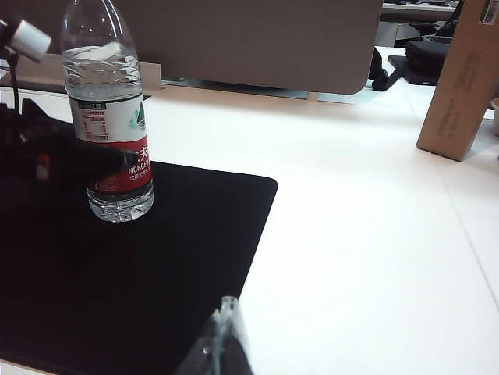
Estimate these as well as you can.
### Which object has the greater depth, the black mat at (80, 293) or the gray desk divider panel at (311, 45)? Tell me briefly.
The gray desk divider panel lies farther out.

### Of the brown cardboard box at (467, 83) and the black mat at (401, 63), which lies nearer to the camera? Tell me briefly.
The brown cardboard box is closer.

